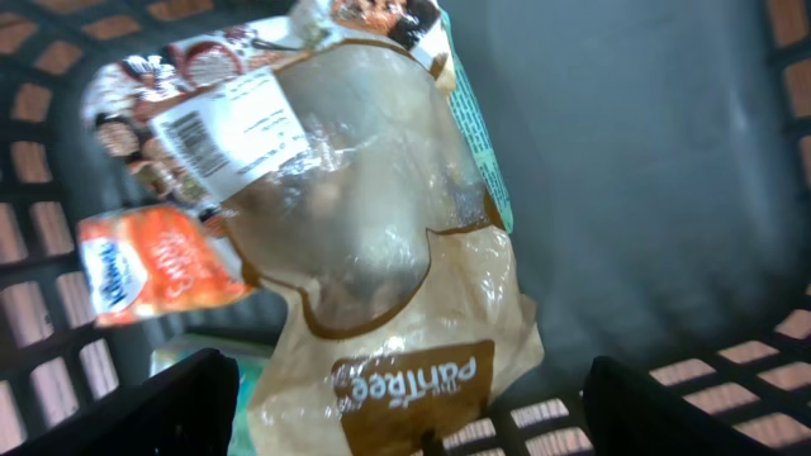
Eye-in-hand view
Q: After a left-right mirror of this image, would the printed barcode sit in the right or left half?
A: right
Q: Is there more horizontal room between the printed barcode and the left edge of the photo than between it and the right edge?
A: no
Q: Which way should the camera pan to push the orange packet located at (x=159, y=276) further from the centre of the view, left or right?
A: right
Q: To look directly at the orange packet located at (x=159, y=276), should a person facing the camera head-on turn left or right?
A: right
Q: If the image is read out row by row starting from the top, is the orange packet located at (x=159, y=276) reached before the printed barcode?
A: no
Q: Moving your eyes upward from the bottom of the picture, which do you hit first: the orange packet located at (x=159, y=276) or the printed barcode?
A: the orange packet
